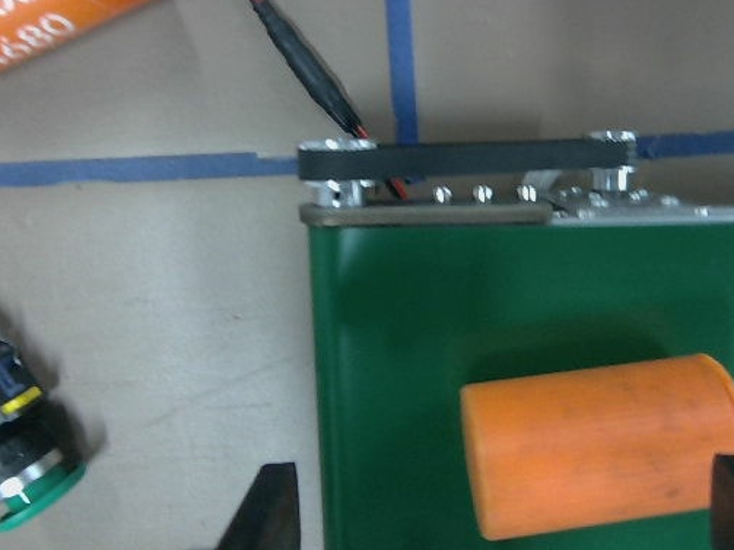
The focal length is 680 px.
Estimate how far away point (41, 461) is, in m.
0.269
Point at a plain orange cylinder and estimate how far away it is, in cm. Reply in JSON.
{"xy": [577, 448], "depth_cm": 20.6}
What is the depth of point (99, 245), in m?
0.281
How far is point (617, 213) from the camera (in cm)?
22.4
